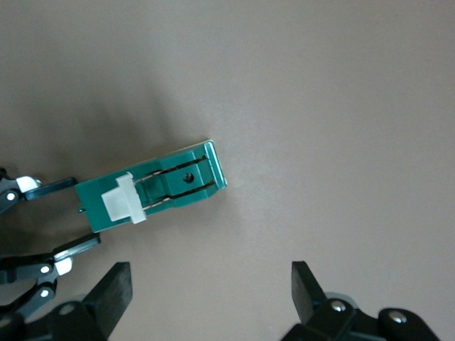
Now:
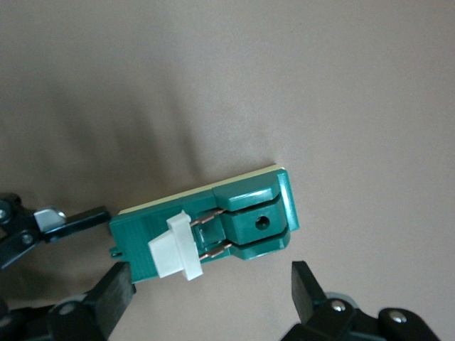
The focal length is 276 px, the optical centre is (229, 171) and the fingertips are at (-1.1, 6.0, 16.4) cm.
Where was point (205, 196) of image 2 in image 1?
[148, 162]
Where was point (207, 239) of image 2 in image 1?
[151, 195]
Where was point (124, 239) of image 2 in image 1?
[87, 197]
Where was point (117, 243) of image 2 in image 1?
[82, 201]
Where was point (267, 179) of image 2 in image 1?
[195, 147]
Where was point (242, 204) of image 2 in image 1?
[172, 164]
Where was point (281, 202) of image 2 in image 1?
[207, 163]
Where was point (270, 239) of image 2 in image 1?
[196, 190]
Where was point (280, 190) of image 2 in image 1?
[205, 154]
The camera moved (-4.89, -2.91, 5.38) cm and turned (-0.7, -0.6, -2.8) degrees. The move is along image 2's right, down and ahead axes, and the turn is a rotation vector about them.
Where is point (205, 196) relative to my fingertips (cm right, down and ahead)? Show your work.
Same point in image 1: (148, 162)
Lens distortion: small
Corrected for the turn = (148, 162) rotated by (0.7, 0.6, 2.8) degrees = (152, 155)
Parallax in x = 152 - 205 = -53 px
Pixels from centre = 152 - 229 = -77 px
Depth = (focal length · move right - pixels from centre · move ahead) / parallax = (276 · (-4.89) - (-77) · 5.38) / (-53) = (-1349.64 - (-414.26)) / (-53) = -935.38 / (-53) = 17.6 cm
Right of the camera = (x - centre x) · depth / focal length = (205 - 229) · 17.6 / 276 = -1.5 cm
Down from the camera = (y - centre y) · depth / focal length = (196 - 171) · 17.6 / 276 = 1.6 cm
Offset = (right, down, depth) - fingertips = (-1.5, 1.6, 17.6) - (-1.1, 6.0, 16.4) = (-0.4, -4.4, 1.2) cm
Between the fingers? no
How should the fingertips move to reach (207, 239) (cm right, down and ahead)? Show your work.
Same point in image 1: (151, 195)
Lens distortion: small
Corrected for the turn = (151, 195) rotated by (0.7, 0.6, 2.8) degrees = (153, 188)
Parallax in x = 153 - 207 = -54 px
Pixels from centre = 153 - 229 = -76 px
Depth = (focal length · move right - pixels from centre · move ahead) / parallax = (276 · (-4.89) - (-76) · 5.38) / (-54) = (-1349.64 - (-408.88)) / (-54) = -940.76 / (-54) = 17.4 cm
Right of the camera = (x - centre x) · depth / focal length = (207 - 229) · 17.4 / 276 = -1.4 cm
Down from the camera = (y - centre y) · depth / focal length = (239 - 171) · 17.4 / 276 = 4.3 cm
Offset = (right, down, depth) - fingertips = (-1.4, 4.3, 17.4) - (-1.1, 6.0, 16.4) = (-0.3, -1.7, 1.0) cm
Between the fingers? maybe
